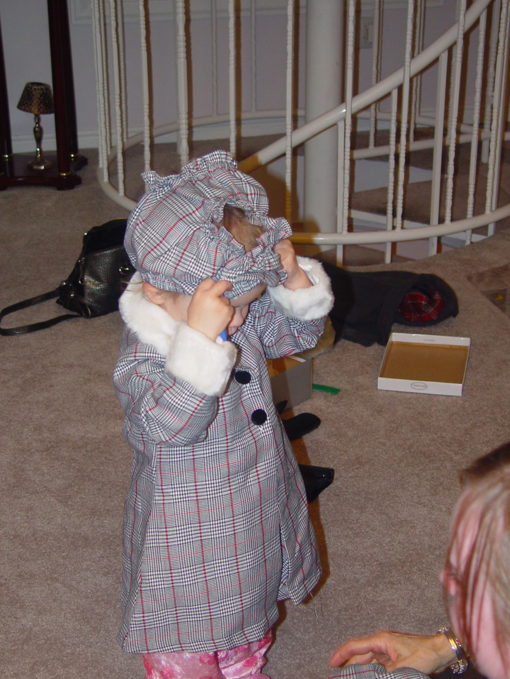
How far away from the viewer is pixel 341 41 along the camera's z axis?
259cm

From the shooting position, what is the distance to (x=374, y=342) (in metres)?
2.12

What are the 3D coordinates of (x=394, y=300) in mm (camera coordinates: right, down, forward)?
(370, -103, 2052)

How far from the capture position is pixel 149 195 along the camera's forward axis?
0.94 m

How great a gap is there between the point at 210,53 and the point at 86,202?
1.19 metres

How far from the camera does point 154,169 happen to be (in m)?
3.29

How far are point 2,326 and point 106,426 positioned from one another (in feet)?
2.17

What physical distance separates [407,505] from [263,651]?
1.60 feet

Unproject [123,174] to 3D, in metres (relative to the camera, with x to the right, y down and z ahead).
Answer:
(-0.49, -0.61, 2.89)

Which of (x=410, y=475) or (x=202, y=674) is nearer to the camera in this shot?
(x=202, y=674)

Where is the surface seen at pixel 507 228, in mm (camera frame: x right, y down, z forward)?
(957, -419, 2930)

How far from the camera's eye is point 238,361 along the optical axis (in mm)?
1008

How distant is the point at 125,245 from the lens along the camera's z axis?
0.98m

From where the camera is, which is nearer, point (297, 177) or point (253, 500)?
point (253, 500)

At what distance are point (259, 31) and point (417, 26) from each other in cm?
89

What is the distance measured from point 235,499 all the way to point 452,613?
1.14 ft

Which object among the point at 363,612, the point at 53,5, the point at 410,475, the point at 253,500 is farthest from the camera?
the point at 53,5

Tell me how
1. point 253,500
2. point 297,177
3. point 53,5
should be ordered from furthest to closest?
point 297,177
point 53,5
point 253,500

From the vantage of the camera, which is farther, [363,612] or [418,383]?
[418,383]

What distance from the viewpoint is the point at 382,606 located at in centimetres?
129

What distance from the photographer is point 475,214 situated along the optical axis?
3.00 m

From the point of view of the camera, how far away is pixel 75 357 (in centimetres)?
207

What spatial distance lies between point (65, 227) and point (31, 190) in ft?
1.70
